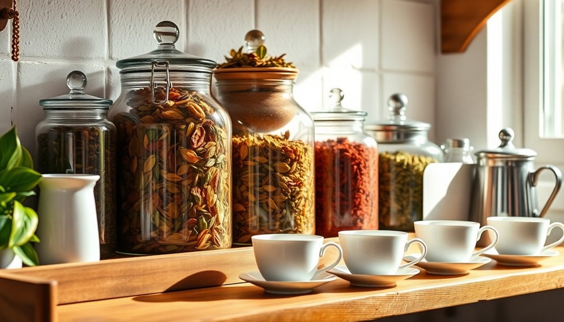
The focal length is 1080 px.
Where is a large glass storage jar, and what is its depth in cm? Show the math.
Pixel: (171, 153)
Endpoints: (162, 21), (178, 251)
Span in the image = √((178 − 162)² + (251 − 21)²) = 231 px
True span ≈ 34.1 cm
Depth = focal length × true span ÷ span in the image = 1080 × 34.1 ÷ 231 = 159.4 cm
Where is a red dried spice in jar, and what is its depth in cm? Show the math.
Pixel: (344, 171)
Endpoints: (340, 89), (347, 229)
Span in the image = √((347 − 340)² + (229 − 89)²) = 140 px
True span ≈ 24.1 cm
Depth = focal length × true span ÷ span in the image = 1080 × 24.1 ÷ 140 = 185.9 cm
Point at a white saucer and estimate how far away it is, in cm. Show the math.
Pixel: (287, 284)
Endpoints: (239, 278), (336, 279)
Span in the image = √((336 − 239)² + (279 − 278)²) = 97 px
True span ≈ 13.4 cm
Depth = focal length × true span ÷ span in the image = 1080 × 13.4 ÷ 97 = 149.2 cm
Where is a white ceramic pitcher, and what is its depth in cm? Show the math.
Pixel: (67, 219)
Endpoints: (67, 174), (67, 261)
Span in the image = 261 − 174 = 87 px
True span ≈ 12.1 cm
Depth = focal length × true span ÷ span in the image = 1080 × 12.1 ÷ 87 = 150.2 cm
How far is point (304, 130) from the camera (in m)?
1.78
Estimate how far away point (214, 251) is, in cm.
158.9
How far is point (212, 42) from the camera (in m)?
1.88
